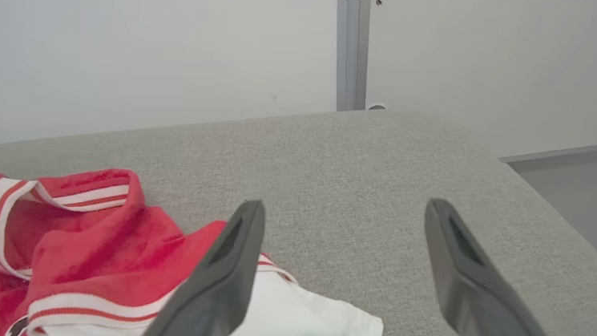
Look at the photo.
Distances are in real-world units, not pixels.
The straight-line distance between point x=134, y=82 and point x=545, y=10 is 0.680 m.
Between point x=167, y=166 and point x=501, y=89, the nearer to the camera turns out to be point x=167, y=166.
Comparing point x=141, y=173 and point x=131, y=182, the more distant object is point x=141, y=173.
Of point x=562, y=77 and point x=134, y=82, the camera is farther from point x=562, y=77.
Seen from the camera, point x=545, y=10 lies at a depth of 0.637 m.
